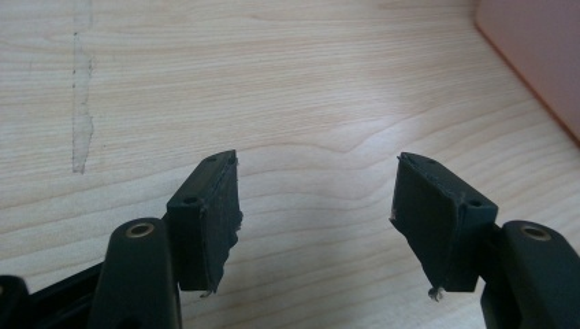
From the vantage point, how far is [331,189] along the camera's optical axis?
137mm

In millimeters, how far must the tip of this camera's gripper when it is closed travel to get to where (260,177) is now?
33

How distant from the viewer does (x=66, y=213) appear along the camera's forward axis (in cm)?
12.1

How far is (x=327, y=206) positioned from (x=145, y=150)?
8.8 cm

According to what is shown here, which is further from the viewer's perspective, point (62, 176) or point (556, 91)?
point (556, 91)

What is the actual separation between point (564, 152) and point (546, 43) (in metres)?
0.06

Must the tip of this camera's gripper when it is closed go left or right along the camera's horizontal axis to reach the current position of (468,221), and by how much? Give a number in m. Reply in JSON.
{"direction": "right", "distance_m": 0.033}

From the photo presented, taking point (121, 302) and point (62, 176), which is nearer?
point (121, 302)

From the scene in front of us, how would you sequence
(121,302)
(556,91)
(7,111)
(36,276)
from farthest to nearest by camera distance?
1. (556,91)
2. (7,111)
3. (36,276)
4. (121,302)

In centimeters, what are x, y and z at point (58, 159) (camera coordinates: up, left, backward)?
(0.2, 10.4, -13.2)

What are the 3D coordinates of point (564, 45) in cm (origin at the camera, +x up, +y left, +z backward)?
(6.5, -14.9, -16.1)

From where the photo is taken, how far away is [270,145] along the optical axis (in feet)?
0.48

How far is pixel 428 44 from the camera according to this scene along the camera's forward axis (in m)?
0.20

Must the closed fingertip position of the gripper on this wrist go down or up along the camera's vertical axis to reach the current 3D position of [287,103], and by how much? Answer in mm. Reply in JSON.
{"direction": "up", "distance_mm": 40}

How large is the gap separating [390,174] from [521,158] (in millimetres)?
76

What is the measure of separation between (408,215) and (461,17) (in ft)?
0.64

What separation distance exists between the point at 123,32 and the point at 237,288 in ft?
0.53

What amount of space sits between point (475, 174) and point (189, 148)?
141mm

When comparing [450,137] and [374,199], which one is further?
[450,137]

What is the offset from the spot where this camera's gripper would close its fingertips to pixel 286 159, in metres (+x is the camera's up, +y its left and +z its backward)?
(0.010, 0.011, -0.029)

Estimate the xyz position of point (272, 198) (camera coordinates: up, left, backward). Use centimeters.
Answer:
(-1.5, 0.8, -13.2)

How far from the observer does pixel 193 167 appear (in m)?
0.14

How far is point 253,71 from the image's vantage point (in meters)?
0.17

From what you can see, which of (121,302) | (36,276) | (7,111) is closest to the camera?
(121,302)

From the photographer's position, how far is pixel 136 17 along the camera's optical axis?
18.2 cm

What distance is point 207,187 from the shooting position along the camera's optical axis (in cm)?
7.7

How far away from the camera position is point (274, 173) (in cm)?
13.8
